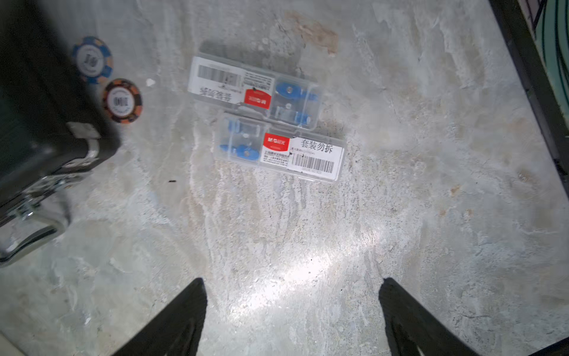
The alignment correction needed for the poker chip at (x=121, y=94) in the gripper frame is 172 mm to the left and 67 mm up.
